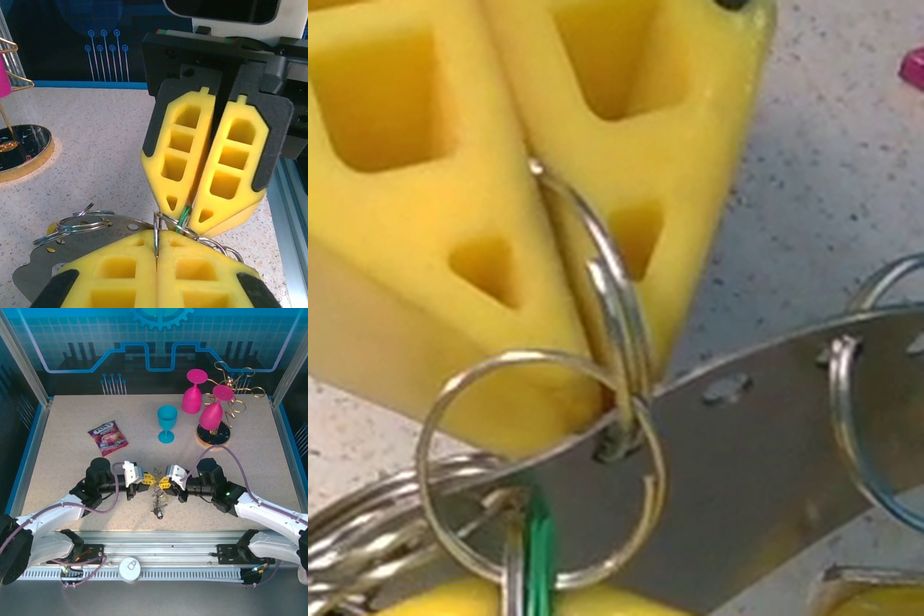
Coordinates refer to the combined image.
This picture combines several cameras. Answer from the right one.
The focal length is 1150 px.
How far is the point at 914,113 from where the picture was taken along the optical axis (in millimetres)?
421

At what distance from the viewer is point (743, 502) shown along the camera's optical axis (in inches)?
4.18

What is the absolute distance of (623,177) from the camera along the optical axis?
90 mm

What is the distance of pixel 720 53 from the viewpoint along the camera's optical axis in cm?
9.4

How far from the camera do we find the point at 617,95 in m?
0.10

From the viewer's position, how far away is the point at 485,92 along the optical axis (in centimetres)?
8.7

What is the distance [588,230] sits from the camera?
3.46 inches

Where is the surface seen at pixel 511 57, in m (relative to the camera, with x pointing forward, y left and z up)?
(0.089, 0.008, 0.020)

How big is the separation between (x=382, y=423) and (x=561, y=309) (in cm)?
23.1

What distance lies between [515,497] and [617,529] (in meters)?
0.01

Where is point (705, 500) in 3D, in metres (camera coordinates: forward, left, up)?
(0.103, -0.008, -0.017)

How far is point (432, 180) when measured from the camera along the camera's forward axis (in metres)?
0.09

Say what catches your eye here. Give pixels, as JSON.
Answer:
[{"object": "keyring", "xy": [860, 418]}]

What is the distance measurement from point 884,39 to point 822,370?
376 millimetres

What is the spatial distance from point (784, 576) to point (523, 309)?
0.744 feet
